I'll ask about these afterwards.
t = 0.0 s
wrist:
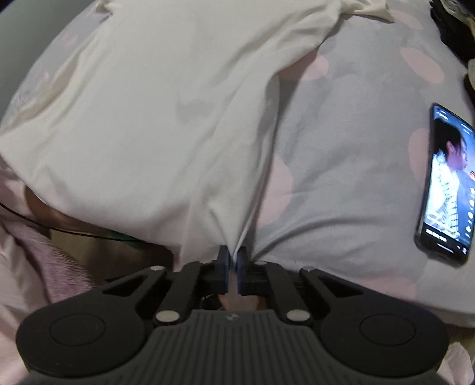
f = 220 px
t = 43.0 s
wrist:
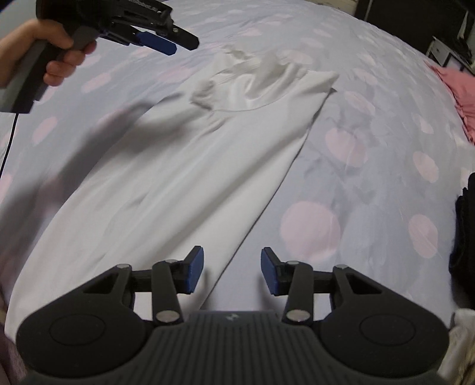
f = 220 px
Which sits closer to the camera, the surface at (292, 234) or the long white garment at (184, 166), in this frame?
surface at (292, 234)

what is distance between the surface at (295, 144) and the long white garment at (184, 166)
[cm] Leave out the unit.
13.9

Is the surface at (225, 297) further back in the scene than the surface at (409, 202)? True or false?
False

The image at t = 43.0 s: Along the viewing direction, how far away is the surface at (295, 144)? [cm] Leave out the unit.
26.9

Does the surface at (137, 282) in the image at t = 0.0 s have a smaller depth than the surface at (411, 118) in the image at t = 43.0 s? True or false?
True

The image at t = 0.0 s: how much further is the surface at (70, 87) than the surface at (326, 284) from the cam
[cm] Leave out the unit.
19.7

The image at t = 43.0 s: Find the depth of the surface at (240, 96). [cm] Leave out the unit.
31.1

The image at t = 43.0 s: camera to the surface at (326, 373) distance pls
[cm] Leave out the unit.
3.3

